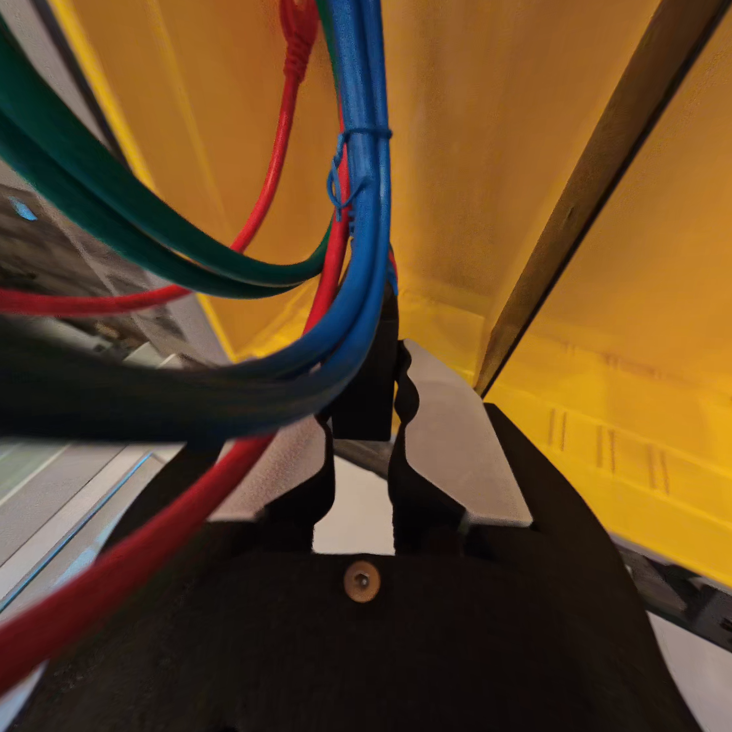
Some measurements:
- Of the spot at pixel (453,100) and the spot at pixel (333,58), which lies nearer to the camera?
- That would be the spot at pixel (333,58).
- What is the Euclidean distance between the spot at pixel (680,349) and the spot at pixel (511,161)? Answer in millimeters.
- Around 138 mm.
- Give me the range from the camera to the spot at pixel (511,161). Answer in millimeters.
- Maybe 143 mm.
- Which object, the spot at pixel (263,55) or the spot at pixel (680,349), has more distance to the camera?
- The spot at pixel (680,349) is further.
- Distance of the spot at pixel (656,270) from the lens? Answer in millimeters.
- Approximately 147 mm.
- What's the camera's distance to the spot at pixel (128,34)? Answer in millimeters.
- It's roughly 90 mm from the lens.
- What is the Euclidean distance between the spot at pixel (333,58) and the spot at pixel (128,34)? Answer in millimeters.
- ~63 mm
